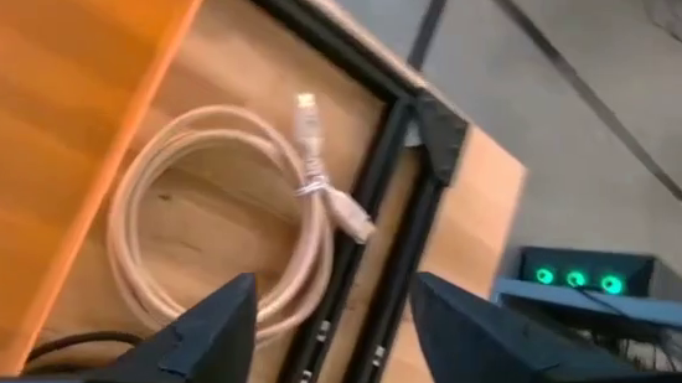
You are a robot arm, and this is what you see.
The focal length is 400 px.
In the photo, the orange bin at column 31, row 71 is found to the left of the gripper.
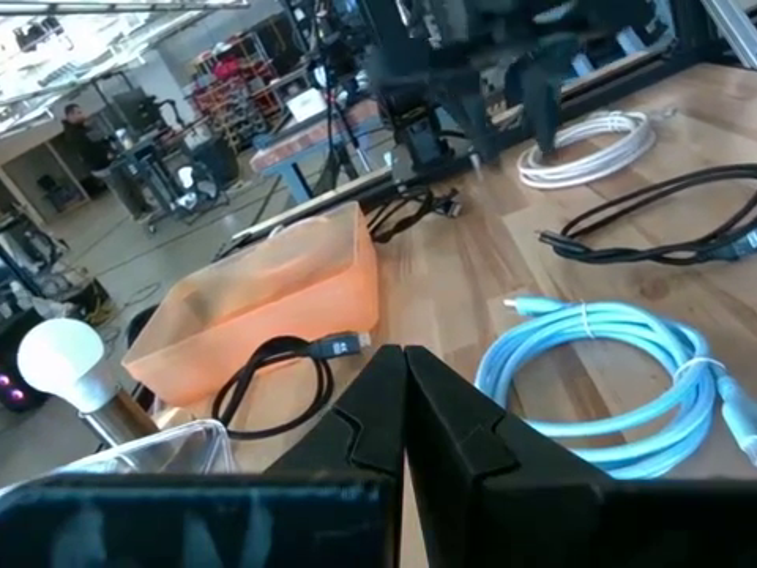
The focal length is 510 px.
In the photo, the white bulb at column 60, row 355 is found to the left of the gripper.
